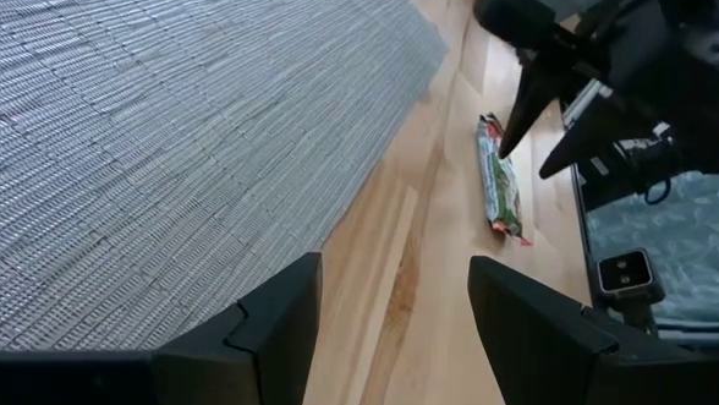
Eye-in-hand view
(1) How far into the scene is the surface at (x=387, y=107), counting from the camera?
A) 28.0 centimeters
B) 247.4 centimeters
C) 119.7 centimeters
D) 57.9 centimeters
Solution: A) 28.0 centimeters
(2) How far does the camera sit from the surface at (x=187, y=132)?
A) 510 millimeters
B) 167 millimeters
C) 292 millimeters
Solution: B) 167 millimeters
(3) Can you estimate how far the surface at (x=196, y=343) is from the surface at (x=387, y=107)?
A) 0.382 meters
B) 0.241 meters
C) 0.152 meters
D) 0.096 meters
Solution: B) 0.241 meters
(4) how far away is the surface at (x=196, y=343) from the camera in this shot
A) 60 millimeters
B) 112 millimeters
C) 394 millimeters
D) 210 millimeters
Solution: A) 60 millimeters
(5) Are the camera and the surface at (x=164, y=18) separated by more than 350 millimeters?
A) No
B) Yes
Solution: A) No
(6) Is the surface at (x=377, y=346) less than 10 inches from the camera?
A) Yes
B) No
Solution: A) Yes
